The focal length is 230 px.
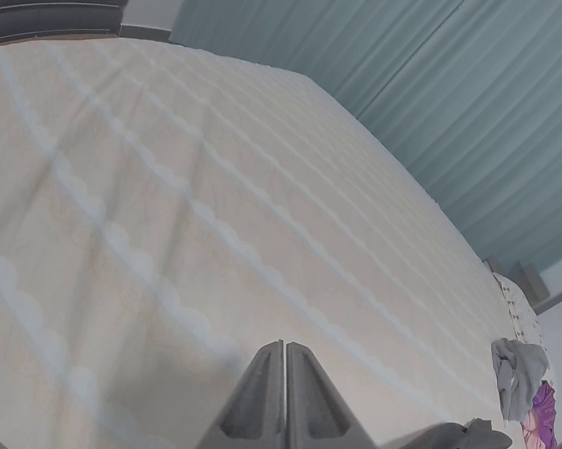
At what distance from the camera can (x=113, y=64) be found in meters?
0.255

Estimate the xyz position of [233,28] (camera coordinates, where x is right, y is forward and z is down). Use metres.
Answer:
(-0.334, 1.312, -1.354)

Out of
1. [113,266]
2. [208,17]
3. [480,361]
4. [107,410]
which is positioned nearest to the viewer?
[107,410]

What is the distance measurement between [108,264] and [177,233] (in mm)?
57

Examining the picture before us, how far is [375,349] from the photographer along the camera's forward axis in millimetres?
218

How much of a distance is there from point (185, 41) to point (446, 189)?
2184 mm

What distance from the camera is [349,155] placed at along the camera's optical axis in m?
0.559

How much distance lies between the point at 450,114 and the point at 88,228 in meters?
1.518

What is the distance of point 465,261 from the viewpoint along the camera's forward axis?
2.367 feet

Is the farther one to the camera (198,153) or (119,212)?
(198,153)

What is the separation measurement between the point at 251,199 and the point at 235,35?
1699 mm

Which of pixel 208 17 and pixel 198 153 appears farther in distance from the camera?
pixel 208 17

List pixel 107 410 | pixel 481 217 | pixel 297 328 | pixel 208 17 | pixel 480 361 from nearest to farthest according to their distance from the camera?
pixel 107 410, pixel 297 328, pixel 480 361, pixel 481 217, pixel 208 17

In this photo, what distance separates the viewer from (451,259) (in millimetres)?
592

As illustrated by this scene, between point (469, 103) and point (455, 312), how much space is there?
3.953ft

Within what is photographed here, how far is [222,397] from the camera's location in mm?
123

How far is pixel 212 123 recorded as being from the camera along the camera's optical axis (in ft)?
0.971

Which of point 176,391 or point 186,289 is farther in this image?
point 186,289

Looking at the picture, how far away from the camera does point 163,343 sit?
125 mm

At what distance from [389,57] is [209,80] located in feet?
3.840

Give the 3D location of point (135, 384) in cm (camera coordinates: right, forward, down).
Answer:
(-8.2, 10.1, 8.9)

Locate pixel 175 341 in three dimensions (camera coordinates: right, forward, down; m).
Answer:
(-0.066, 0.129, 0.073)

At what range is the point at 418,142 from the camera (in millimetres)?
1182
